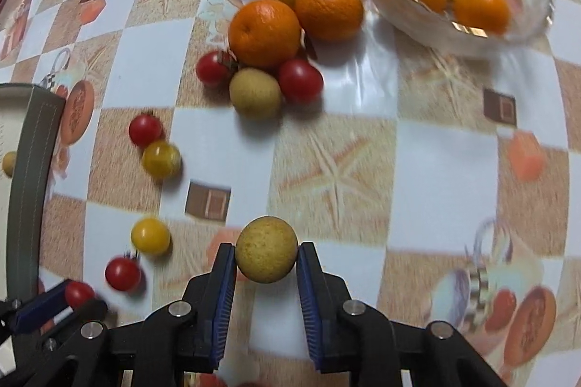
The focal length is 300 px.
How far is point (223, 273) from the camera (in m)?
0.097
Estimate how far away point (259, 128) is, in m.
0.154
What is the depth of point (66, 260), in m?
0.179
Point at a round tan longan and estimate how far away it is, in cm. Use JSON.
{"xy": [266, 255], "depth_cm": 10.8}
